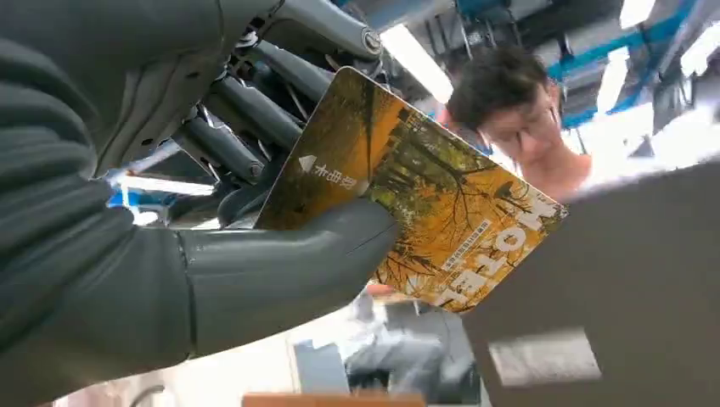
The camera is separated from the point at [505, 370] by 259 mm.
